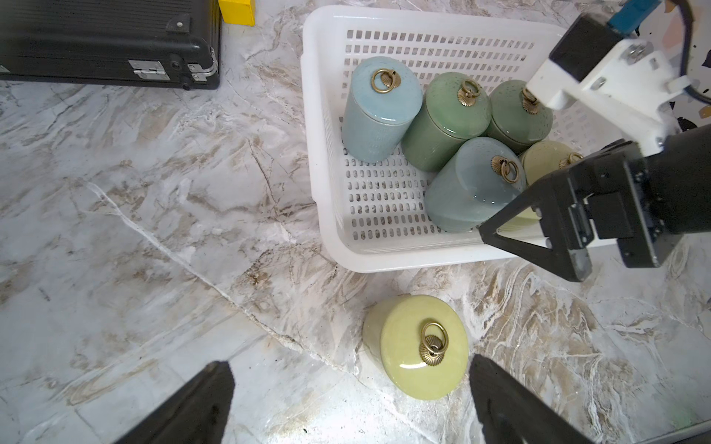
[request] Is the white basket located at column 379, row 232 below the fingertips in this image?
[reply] No.
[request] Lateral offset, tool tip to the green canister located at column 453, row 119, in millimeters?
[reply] Just about 108 millimeters to the right.
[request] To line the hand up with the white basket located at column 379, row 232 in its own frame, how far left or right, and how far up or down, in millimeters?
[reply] The gripper should go 34 millimeters to the right and 57 millimeters down.
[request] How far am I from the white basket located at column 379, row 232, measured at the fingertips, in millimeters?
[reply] Something like 228 millimeters.
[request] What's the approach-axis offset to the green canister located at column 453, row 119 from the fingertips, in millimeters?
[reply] Roughly 224 millimeters.
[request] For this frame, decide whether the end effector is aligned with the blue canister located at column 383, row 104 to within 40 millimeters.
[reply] no
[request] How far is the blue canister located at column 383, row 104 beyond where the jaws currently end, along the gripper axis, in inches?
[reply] Estimated 8.4 inches.
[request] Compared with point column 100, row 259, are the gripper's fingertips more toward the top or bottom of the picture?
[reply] The gripper's fingertips are closer to the bottom edge than point column 100, row 259.
